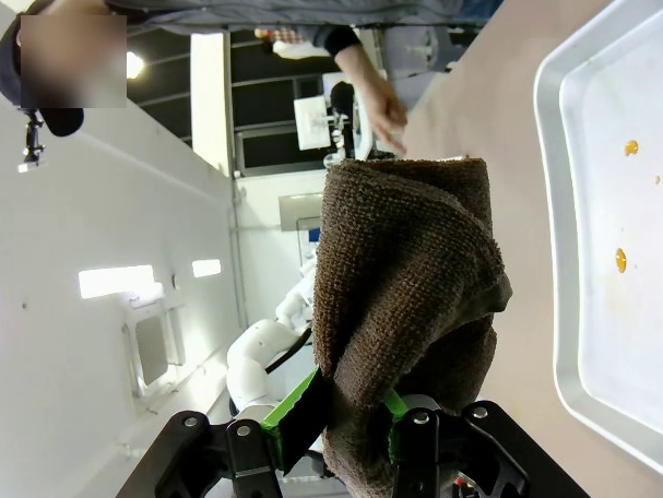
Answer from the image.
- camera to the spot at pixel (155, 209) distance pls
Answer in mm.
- About 3431 millimeters.
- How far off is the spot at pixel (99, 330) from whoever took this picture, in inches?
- About 89.9 inches.
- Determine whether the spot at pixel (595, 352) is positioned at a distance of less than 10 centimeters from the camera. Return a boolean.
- False
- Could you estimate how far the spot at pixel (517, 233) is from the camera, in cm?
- About 50.6 centimeters.
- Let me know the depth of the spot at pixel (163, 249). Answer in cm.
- About 349.6 centimeters.
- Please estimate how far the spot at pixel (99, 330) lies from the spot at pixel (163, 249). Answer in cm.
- About 132.3 centimeters.
